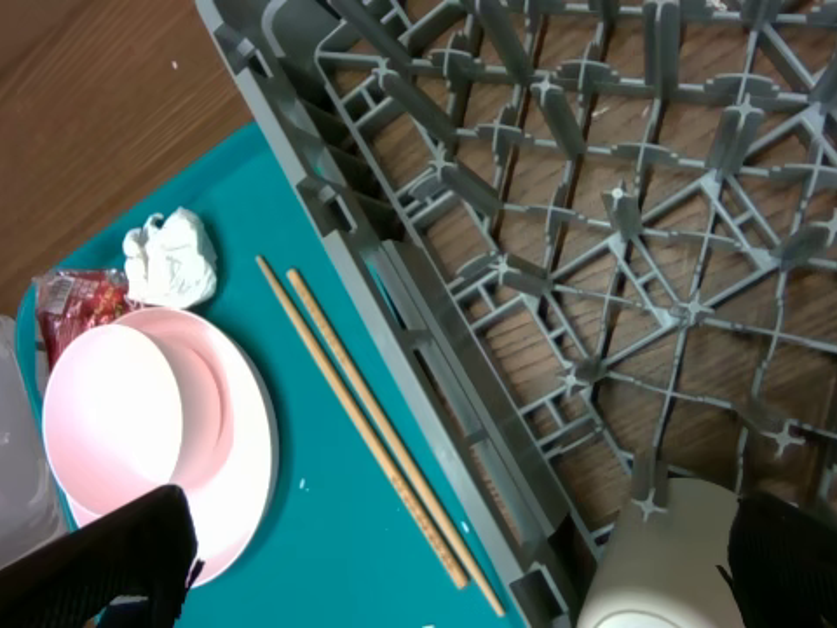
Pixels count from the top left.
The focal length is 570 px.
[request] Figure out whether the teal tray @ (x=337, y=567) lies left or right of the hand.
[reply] left
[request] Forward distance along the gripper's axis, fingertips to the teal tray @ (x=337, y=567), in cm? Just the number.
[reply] 18.1
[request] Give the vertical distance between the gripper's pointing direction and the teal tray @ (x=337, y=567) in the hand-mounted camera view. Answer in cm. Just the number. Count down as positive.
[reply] 21.9
